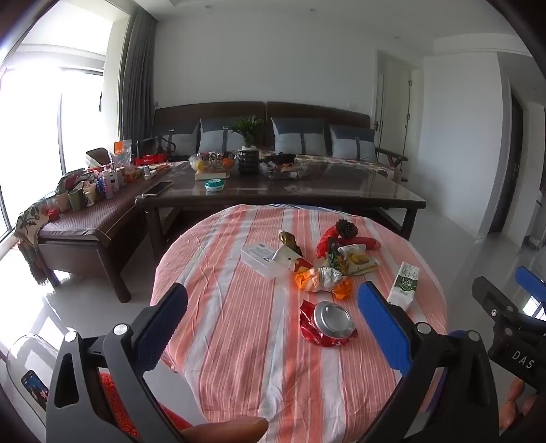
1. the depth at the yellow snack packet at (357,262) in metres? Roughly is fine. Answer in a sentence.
The distance between the camera and the yellow snack packet at (357,262) comes out to 0.42m.
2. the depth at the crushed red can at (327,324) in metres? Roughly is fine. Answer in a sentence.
The distance between the camera and the crushed red can at (327,324) comes out to 0.26m.
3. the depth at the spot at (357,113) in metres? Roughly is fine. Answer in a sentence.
The distance between the camera and the spot at (357,113) comes out to 2.13m.
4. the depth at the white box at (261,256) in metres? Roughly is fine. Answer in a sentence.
The distance between the camera and the white box at (261,256) comes out to 0.42m.
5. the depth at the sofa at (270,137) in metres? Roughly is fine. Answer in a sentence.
The distance between the camera and the sofa at (270,137) comes out to 2.14m.
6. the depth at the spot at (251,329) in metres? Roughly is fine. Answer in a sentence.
The distance between the camera and the spot at (251,329) comes out to 0.30m.
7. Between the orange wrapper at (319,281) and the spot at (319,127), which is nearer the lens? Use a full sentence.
Comparing the spot at (319,127) with the orange wrapper at (319,281), the nearer to the camera is the orange wrapper at (319,281).
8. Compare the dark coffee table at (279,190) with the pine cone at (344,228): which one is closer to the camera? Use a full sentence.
Weighing the dark coffee table at (279,190) against the pine cone at (344,228) for camera distance, the nearer is the pine cone.
